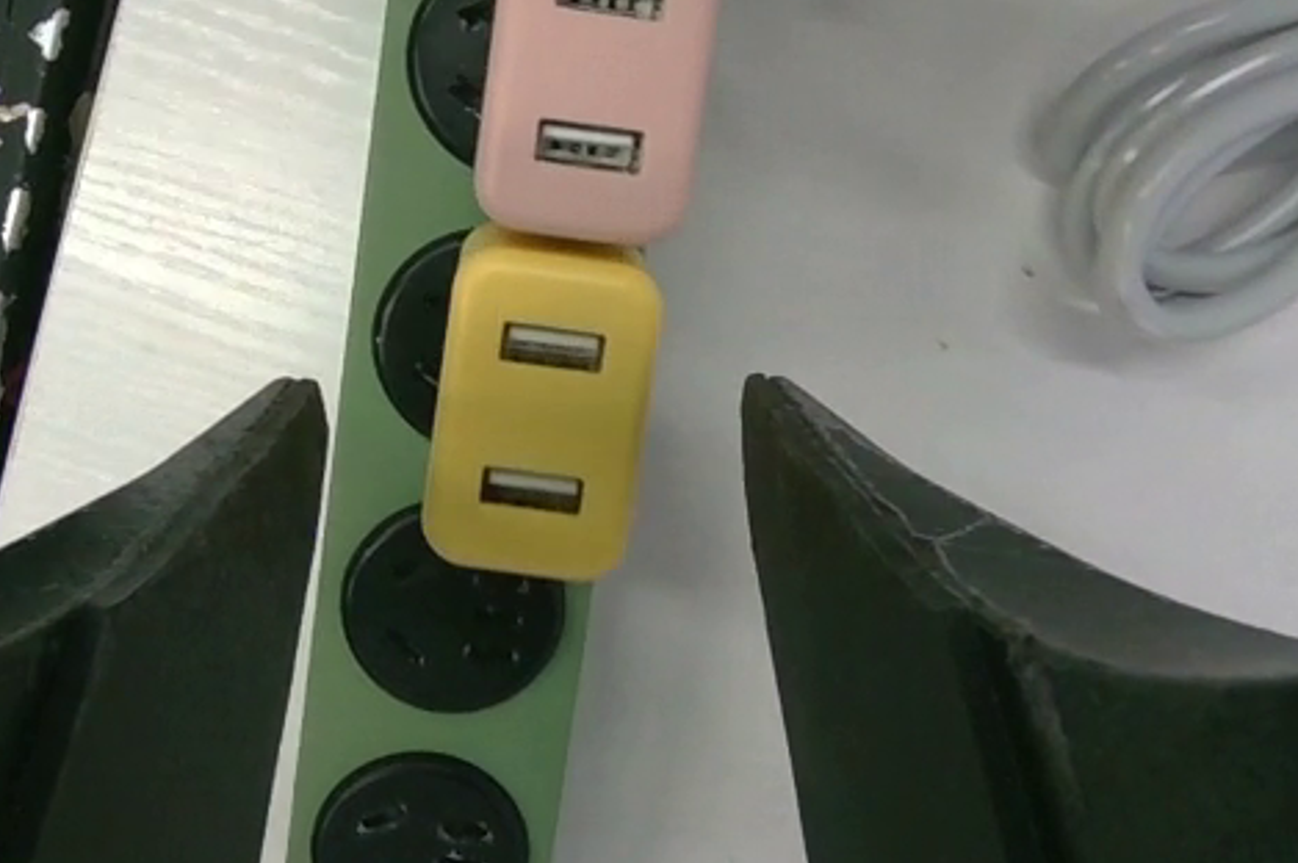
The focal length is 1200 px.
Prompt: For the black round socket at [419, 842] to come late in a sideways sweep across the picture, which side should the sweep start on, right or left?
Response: Right

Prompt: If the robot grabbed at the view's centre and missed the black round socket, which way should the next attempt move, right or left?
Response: Left

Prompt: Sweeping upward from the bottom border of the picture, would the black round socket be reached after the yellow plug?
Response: No

